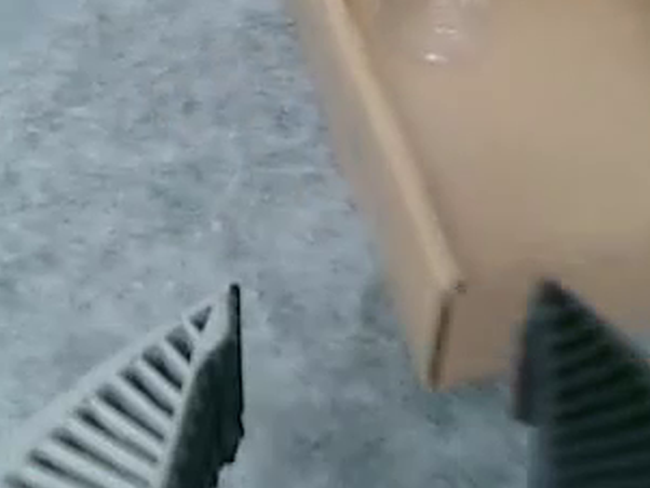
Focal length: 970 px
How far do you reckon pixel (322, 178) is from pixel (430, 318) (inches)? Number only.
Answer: 3.1
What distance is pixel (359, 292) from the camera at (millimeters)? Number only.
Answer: 273
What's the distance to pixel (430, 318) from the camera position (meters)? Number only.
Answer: 0.229
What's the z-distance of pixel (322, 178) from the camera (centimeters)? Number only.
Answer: 29.5
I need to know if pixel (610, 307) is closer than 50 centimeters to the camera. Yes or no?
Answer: Yes
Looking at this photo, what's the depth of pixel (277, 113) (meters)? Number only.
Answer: 0.309
